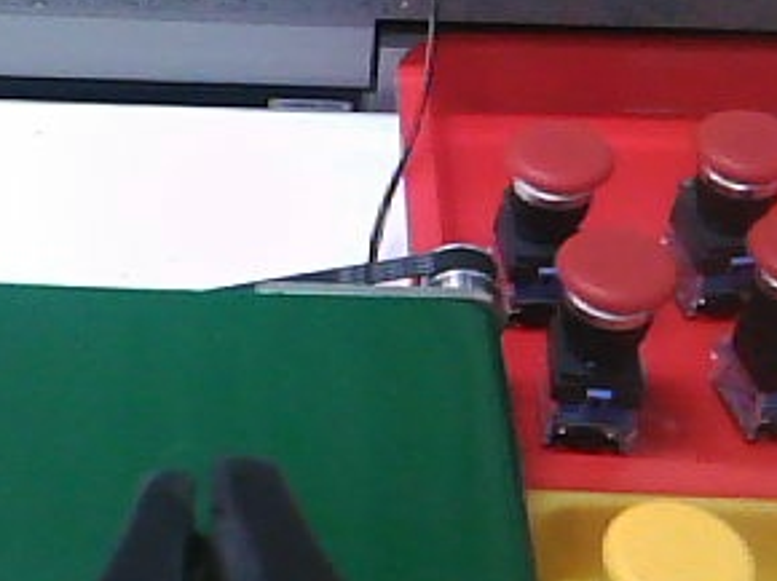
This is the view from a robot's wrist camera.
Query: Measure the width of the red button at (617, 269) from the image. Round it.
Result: It's about 4 centimetres across.
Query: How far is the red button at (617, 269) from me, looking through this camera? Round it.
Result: That's 42 centimetres.
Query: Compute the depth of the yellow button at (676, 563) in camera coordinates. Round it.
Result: The camera is 34 centimetres from the yellow button at (676, 563).
